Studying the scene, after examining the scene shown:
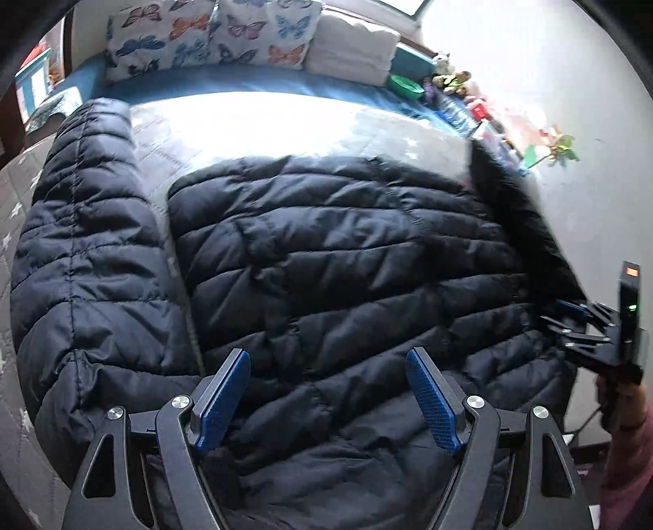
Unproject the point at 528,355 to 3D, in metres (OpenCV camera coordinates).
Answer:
(0.276, 0.102, 0.250)

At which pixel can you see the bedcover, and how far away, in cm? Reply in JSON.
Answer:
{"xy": [261, 118], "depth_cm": 28.5}

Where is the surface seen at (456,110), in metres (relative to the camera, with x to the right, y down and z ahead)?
(1.181, -1.544, 1.659)

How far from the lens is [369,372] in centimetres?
17.7

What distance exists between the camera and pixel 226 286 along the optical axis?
0.498ft

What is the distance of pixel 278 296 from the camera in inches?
6.59

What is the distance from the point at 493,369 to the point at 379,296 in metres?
0.171

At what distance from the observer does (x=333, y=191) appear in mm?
230

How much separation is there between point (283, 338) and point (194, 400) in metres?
0.091

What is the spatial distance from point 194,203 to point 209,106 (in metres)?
0.231

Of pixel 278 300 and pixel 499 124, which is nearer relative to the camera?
pixel 278 300

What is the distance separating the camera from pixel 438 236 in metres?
0.267

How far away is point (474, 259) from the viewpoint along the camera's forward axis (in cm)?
28.0

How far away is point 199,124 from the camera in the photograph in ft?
0.814

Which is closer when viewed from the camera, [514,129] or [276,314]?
[276,314]

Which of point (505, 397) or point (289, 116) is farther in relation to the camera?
point (289, 116)

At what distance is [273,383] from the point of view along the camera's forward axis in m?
0.150

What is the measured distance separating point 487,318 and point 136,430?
32.4 cm
